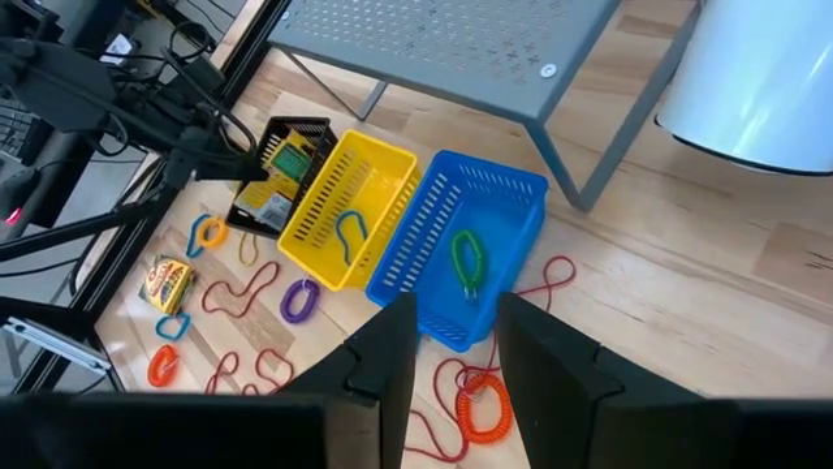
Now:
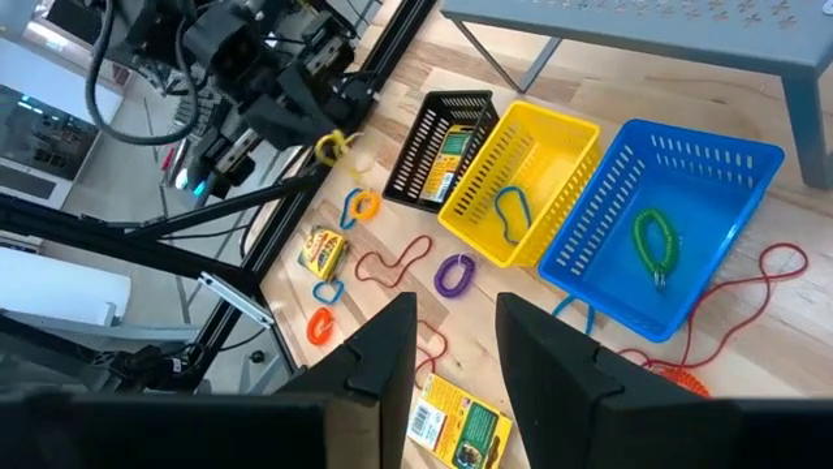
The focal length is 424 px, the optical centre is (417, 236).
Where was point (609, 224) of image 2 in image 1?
[432, 245]
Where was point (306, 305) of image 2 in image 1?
[148, 344]
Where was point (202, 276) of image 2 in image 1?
[9, 323]
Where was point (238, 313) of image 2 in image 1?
[65, 362]
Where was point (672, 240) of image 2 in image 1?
[481, 257]
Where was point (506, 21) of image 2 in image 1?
[324, 57]
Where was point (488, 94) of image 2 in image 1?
[326, 121]
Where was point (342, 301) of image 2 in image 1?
[189, 336]
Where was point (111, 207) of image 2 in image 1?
out of view
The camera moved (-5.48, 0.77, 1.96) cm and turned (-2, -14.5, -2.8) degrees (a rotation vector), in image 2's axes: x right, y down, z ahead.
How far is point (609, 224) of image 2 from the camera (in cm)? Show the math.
Same point in image 1: (432, 245)
Lens distortion: small
Corrected for the turn = (432, 245) rotated by (2, 14.5, 2.8) degrees = (543, 234)
Parallax in x = 543 - 609 = -66 px
Pixels from centre = 543 - 417 = 126 px
Depth = (focal length * move right - pixels from centre * move ahead) / parallax = (424 * (-5.48) - 126 * 1.96) / (-66) = (-2323.52 - 246.96) / (-66) = -2570.48 / (-66) = 38.9 cm
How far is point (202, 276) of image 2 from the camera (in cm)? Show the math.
Same point in image 1: (9, 323)
Lens distortion: small
Corrected for the turn = (9, 323) rotated by (2, 14.5, 2.8) degrees = (177, 280)
Parallax in x = 177 - 202 = -25 px
Pixels from centre = 177 - 417 = -240 px
Depth = (focal length * move right - pixels from centre * move ahead) / parallax = (424 * (-5.48) - (-240) * 1.96) / (-25) = (-2323.52 - (-470.4)) / (-25) = -1853.12 / (-25) = 74.1 cm
